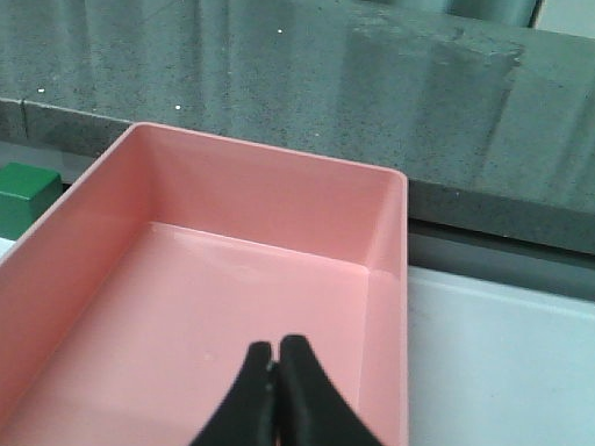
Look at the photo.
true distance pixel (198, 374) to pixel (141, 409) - 0.05 m.
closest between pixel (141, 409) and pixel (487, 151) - Pixel (141, 409).
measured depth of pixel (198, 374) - 0.40 m.
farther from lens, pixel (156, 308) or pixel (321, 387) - Pixel (156, 308).
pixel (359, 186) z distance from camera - 0.50 m.
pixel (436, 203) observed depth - 0.51 m.
